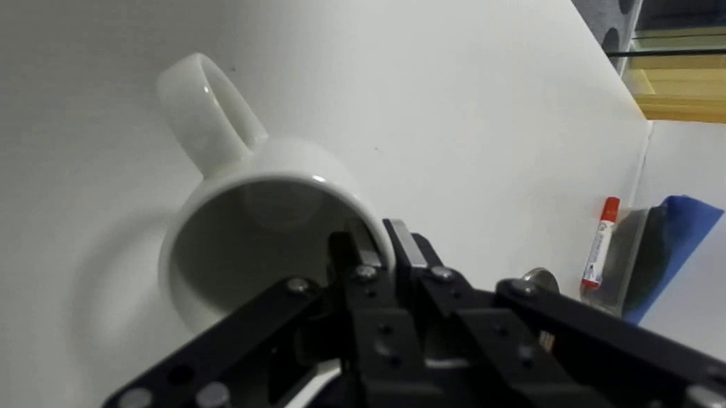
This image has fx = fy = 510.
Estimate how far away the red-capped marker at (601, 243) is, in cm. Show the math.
True span: about 13.4 cm
Edge pixels: (589, 289), (614, 197)
Apparent span = sqrt((614 - 589)^2 + (289 - 197)^2) = 95 px
Distance from the camera = focal length * true span / apparent span = 510 * 13.4 / 95 = 71.9 cm
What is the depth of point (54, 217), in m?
0.216
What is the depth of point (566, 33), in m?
0.519
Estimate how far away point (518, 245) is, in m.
0.536
